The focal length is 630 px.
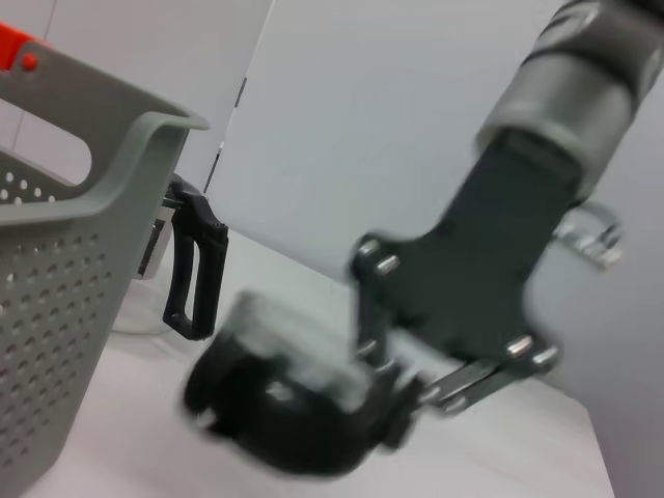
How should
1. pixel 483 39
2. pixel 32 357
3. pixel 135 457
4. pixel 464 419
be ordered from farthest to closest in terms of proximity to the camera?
pixel 483 39
pixel 464 419
pixel 135 457
pixel 32 357

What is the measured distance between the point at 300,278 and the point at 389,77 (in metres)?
0.283

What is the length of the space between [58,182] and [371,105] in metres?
0.554

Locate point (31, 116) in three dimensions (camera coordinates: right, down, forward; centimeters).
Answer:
(-24.9, -11.7, 54.3)

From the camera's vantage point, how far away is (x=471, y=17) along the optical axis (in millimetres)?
782

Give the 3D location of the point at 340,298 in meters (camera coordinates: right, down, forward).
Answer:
(0.020, 0.056, 0.793)

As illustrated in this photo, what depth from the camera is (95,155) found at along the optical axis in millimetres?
327

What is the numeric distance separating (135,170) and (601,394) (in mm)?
732

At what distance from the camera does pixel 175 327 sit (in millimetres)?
479

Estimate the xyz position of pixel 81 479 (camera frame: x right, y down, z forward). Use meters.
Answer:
(-0.123, 0.114, 0.322)

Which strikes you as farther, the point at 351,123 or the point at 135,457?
the point at 351,123

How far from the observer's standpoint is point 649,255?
771 millimetres

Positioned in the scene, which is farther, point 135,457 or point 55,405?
point 135,457

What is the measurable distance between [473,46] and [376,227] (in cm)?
25.9

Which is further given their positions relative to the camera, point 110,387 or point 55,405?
point 110,387

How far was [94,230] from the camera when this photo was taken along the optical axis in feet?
0.803

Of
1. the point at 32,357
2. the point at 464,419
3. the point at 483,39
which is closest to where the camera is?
the point at 32,357

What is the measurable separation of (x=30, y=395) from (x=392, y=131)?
2.120 feet

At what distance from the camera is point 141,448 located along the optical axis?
0.364 meters

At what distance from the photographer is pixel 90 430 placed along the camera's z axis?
0.362 meters

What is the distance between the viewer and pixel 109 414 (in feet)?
1.255

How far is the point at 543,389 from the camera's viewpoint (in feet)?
2.550

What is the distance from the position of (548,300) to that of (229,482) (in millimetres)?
563
